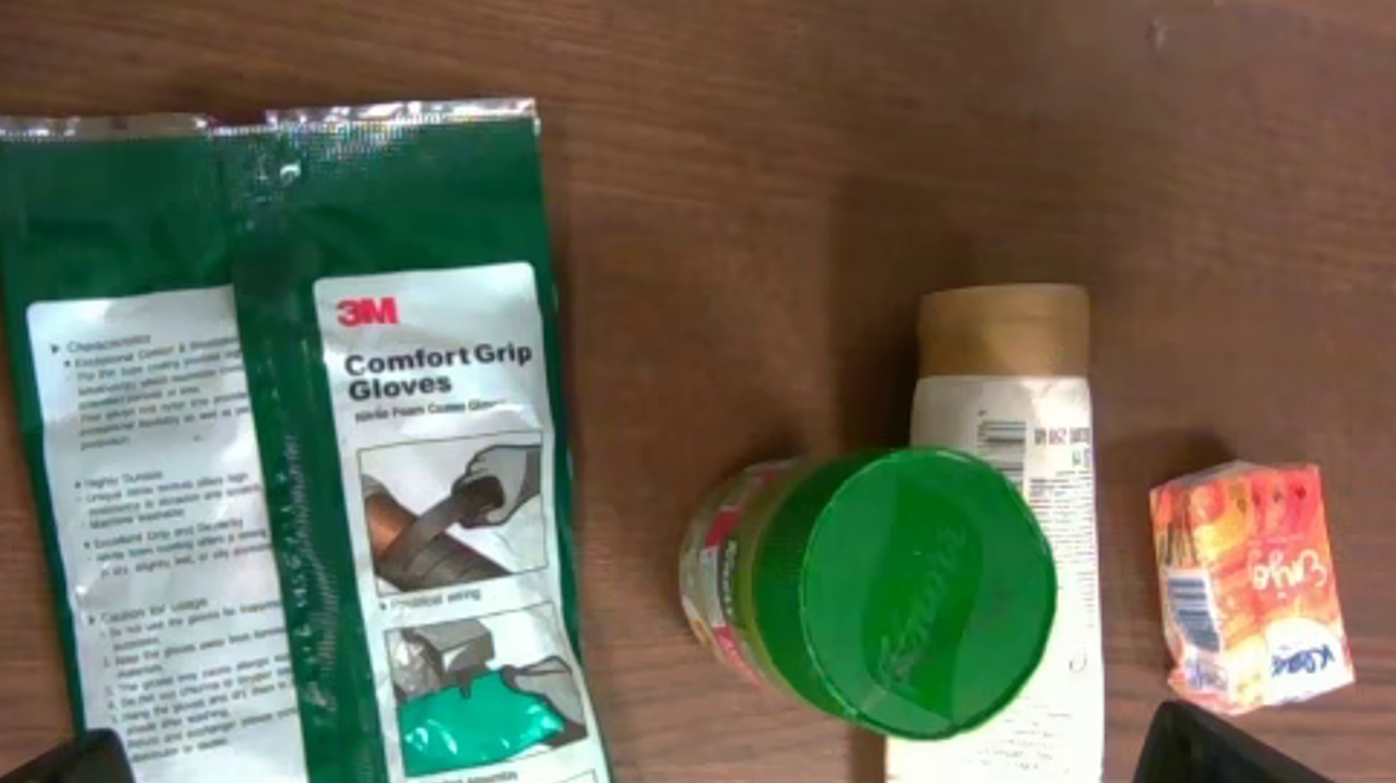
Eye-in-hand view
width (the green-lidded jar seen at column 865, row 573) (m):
0.059
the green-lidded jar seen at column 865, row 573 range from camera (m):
0.205
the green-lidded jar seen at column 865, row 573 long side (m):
0.094
